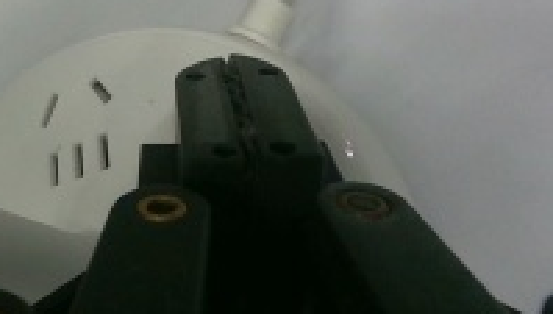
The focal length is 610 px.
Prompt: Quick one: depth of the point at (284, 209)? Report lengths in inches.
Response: 3.1 in

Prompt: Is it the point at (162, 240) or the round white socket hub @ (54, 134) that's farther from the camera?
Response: the round white socket hub @ (54, 134)

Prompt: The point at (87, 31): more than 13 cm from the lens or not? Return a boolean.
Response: true

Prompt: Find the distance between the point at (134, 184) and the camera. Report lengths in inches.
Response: 4.0 in

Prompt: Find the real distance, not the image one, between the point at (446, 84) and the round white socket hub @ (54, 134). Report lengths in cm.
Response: 8.5 cm

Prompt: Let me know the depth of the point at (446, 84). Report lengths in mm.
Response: 135 mm

